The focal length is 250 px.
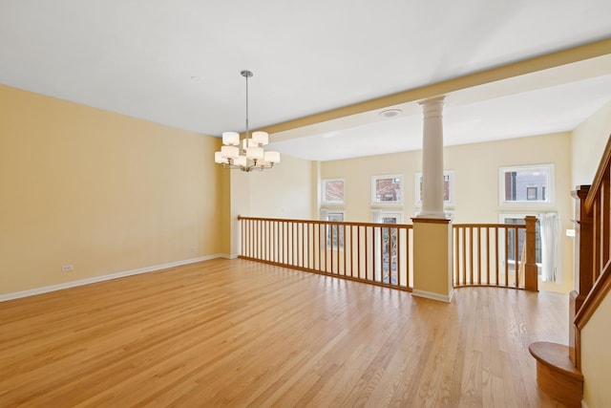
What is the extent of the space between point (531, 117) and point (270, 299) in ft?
16.6

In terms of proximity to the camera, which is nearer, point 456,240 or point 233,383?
point 233,383

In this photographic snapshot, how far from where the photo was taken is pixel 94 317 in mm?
2672

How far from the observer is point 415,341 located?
7.18 ft

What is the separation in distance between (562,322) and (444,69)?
2.82 metres

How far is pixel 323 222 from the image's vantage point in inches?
183

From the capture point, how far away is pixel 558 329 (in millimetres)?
2387

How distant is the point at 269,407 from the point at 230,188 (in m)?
4.42

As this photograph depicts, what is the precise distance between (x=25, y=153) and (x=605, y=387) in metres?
5.63

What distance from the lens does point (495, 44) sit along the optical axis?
2.29 meters

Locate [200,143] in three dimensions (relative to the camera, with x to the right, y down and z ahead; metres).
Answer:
(-2.16, -1.23, 5.20)

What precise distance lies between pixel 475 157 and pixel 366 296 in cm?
482

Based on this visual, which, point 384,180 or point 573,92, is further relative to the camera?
point 384,180

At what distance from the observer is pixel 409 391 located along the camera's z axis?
1627mm

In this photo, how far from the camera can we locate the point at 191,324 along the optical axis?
8.27ft

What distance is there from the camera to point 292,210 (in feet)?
26.0

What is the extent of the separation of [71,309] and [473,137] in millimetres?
7287

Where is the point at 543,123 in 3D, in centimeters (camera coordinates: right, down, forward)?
(428, -144, 457)

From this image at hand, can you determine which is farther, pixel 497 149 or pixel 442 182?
pixel 497 149

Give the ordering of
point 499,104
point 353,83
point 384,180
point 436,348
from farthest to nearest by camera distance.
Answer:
point 384,180 → point 499,104 → point 353,83 → point 436,348

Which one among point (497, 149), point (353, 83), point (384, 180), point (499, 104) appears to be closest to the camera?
point (353, 83)

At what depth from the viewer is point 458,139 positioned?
5.66 meters

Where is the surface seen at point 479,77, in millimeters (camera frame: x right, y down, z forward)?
(1887, -1365, 2750)
